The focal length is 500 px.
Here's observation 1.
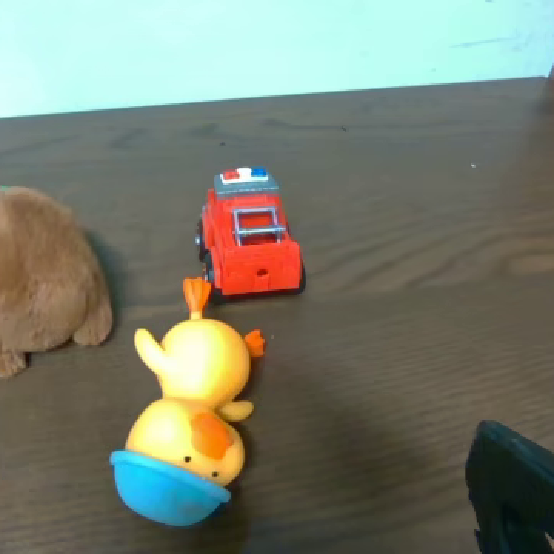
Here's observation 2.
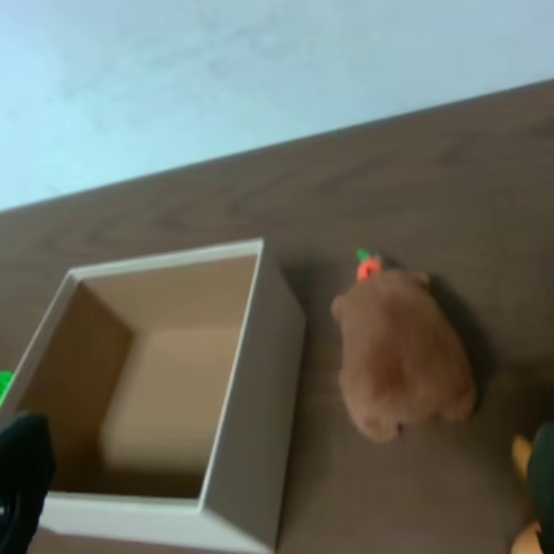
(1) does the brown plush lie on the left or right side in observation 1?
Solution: Left.
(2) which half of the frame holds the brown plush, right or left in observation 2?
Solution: Right.
